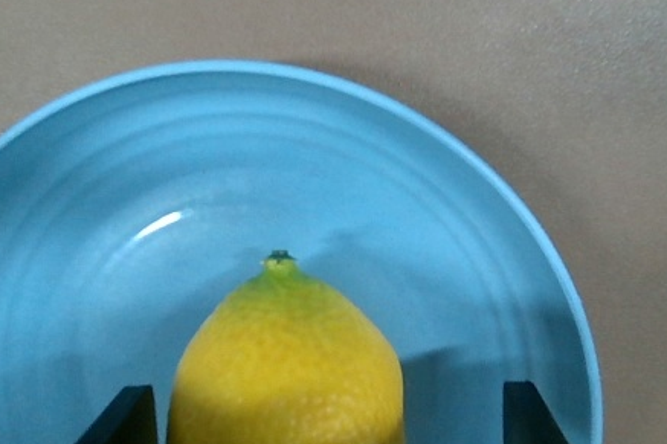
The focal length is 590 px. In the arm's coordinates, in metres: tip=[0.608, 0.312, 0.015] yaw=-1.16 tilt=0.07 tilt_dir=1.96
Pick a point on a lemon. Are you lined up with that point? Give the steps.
Lemon: at (289, 403)
Going straight down, the gripper lands at: (331, 391)
Error right in the image: about -0.003 m
Error up in the image: about 0.019 m (measured parallel to the ground, though from here the point appears below the landing spot)
Image right, in the arm's axes = (cos(yaw), sin(yaw)) = (cos(-1.16), sin(-1.16)) = (0.399, -0.917)
Image up, in the arm's axes = (-sin(yaw), cos(yaw)) = (0.917, 0.399)
Move = error right * image right + error up * image up = -0.003 * (0.399, -0.917) + 0.019 * (0.917, 0.399) = (0.016, 0.010) m
New position = tip + move = (0.608, 0.312) + (0.016, 0.010) = (0.624, 0.322) m
Distance to move = sqrt(0.016^2 + 0.010^2) = 0.019 m
Lined up (within 0.02 m)? 0.019 < 0.02, so yes
